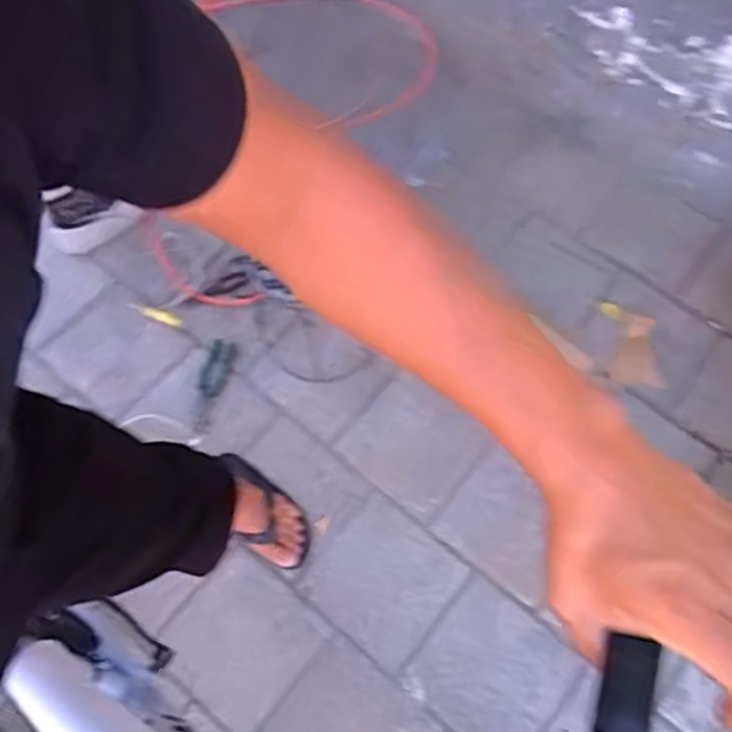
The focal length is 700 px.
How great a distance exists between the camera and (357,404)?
1466 millimetres

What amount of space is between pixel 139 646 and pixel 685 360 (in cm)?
115.5

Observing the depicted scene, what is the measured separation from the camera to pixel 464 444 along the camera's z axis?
142.3cm

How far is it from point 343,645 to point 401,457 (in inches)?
14.74

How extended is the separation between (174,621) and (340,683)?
1.055 ft

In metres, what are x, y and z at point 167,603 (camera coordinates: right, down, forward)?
(-0.364, 0.437, 1.281)

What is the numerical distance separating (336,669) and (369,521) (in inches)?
10.82

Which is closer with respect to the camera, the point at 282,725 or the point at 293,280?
the point at 293,280

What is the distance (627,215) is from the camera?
1644 mm

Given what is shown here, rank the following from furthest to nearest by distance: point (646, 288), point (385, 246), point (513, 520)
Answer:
point (646, 288)
point (513, 520)
point (385, 246)

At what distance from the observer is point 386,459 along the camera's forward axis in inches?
55.99

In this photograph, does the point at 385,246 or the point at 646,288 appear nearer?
the point at 385,246

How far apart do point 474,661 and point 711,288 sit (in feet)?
3.17

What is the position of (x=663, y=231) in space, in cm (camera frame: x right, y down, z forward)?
(69.0, -31.1, 161.5)

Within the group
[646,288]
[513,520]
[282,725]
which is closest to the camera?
[282,725]

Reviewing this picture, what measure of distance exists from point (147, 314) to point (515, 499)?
0.87 meters

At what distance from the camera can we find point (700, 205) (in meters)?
1.65

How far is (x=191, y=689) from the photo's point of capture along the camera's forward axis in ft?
4.01

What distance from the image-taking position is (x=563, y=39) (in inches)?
67.21

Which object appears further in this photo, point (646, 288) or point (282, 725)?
point (646, 288)

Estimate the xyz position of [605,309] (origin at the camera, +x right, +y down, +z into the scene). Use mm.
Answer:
(528, -125, 1533)

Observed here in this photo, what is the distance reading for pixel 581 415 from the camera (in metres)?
0.37

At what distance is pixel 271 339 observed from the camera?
4.925 feet
